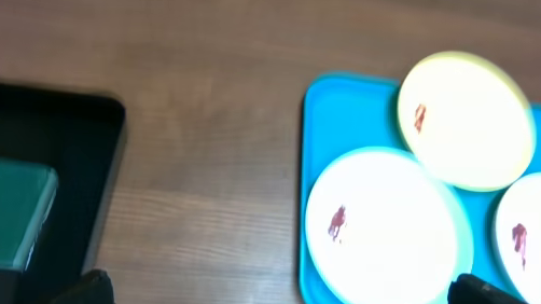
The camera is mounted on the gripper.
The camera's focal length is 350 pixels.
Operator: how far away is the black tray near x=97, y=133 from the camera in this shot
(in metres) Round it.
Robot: 0.39 metres
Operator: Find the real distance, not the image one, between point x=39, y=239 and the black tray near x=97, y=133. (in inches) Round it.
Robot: 5 inches
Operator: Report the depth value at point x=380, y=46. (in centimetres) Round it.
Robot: 51 centimetres
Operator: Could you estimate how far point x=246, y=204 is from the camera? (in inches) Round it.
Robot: 15 inches
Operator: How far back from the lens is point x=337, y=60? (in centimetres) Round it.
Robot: 49 centimetres
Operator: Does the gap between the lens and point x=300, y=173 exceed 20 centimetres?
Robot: Yes
